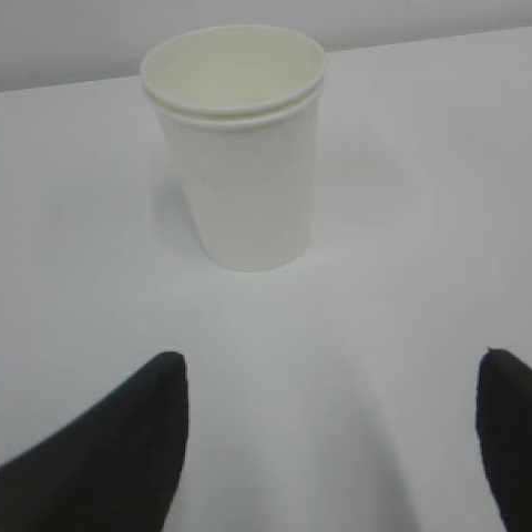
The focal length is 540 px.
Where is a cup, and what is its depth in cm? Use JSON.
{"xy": [242, 144], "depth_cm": 19.3}
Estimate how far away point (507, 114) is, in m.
0.345
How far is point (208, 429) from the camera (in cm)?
18.7
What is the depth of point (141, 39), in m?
0.403
